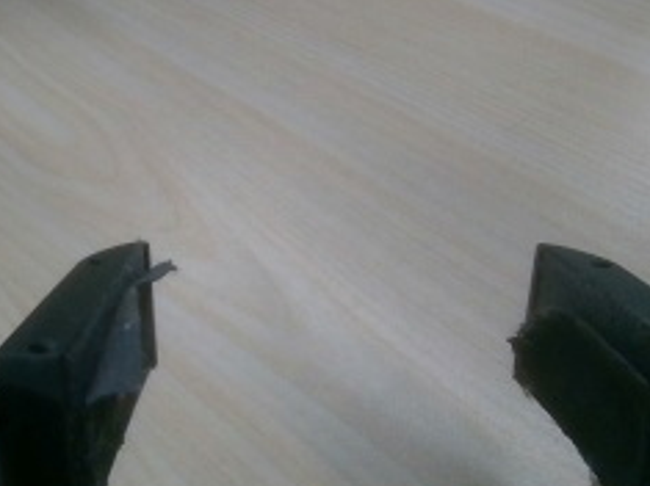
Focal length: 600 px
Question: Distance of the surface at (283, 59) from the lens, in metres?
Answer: It's roughly 0.205 metres from the lens.

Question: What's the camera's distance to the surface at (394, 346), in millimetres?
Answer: It's about 144 millimetres away.

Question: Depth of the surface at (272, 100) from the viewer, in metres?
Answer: 0.195 metres or so.

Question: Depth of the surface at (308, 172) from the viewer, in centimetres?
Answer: Depth: 17.6 centimetres.

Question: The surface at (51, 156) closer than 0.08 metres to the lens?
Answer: no

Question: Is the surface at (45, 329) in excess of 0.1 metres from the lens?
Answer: no

